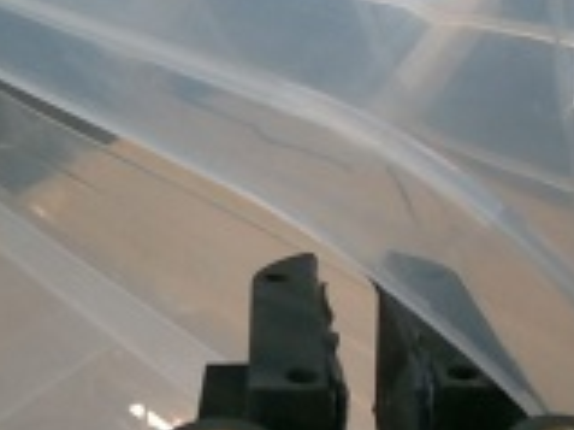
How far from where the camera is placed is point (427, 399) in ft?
0.26

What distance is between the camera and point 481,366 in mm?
81

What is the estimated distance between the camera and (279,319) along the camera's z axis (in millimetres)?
92

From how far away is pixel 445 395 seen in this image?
78mm

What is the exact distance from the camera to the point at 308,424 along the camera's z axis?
7.7 cm
